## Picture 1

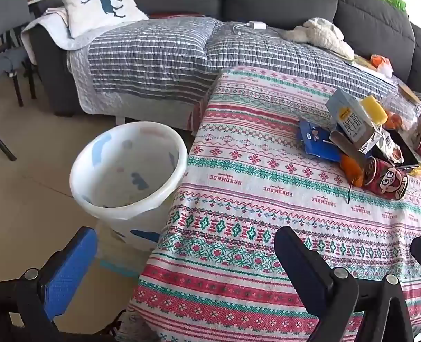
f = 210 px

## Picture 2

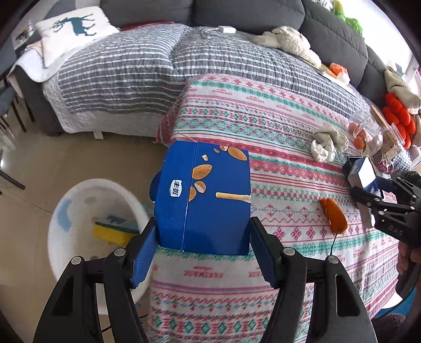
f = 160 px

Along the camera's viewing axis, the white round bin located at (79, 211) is 209 millimetres out.
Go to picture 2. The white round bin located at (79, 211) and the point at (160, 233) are 212 millimetres apart.
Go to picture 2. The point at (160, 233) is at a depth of 106 millimetres.
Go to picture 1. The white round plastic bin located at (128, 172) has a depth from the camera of 419 millimetres.
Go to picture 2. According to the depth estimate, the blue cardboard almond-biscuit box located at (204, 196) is 117 millimetres from the camera.
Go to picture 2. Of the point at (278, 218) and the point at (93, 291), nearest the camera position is the point at (93, 291).
